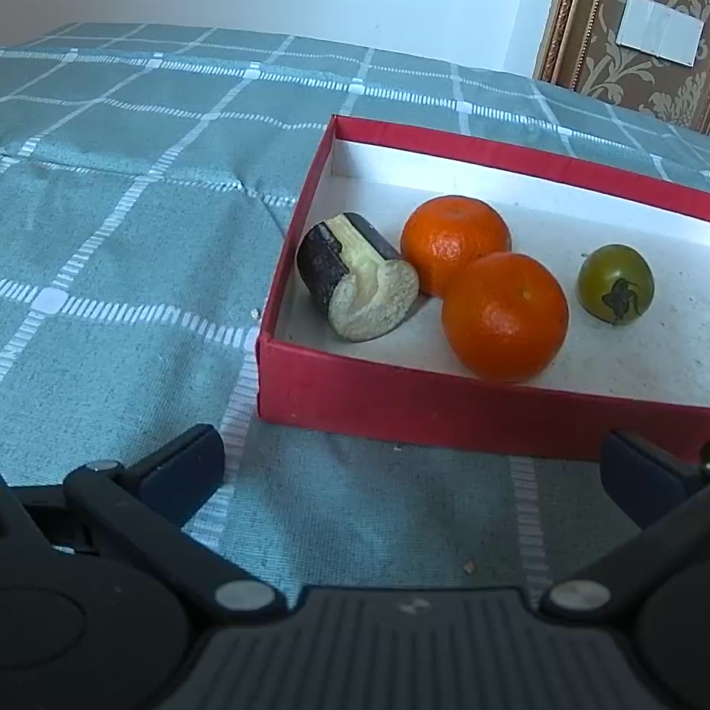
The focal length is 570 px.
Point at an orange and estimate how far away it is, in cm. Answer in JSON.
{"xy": [503, 310], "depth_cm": 18.1}
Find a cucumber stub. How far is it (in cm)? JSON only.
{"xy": [358, 280], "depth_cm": 18.9}
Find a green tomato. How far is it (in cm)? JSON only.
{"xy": [613, 280], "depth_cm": 22.6}
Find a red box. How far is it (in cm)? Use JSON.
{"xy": [648, 376], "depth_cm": 22.0}
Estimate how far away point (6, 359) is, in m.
0.158
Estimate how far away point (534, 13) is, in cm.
78.3
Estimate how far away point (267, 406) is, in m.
0.162
